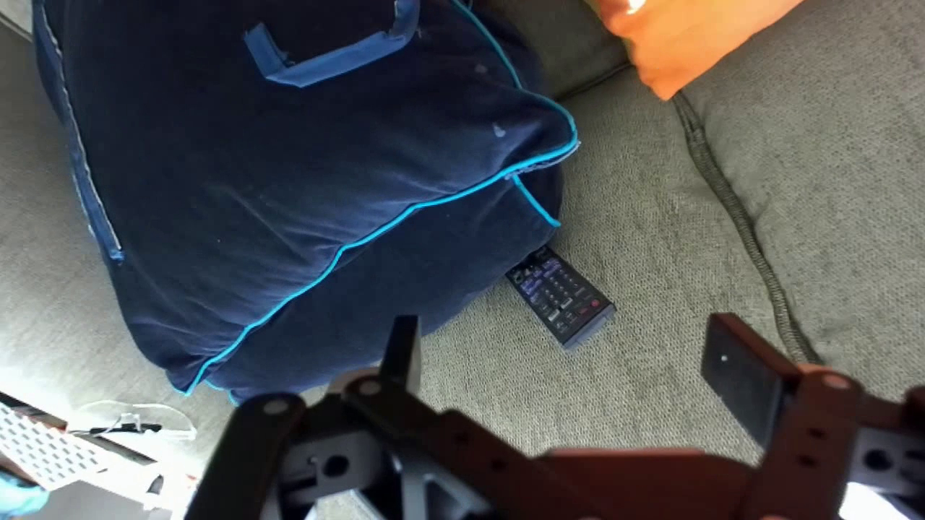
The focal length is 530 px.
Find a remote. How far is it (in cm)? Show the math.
Position in the image: (573, 308)
Endpoints: (536, 314), (582, 276)
Size in the image = √((582 − 536)² + (314 − 276)²) = 60 px
True size ≈ 4.9 cm
Depth = focal length × true size / size in the image = 530 × 4.9 / 60 = 43.3 cm
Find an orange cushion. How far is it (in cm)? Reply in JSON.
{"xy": [679, 33], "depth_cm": 39.8}
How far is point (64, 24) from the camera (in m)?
0.42
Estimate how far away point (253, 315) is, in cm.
43.8
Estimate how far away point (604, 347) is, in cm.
46.6
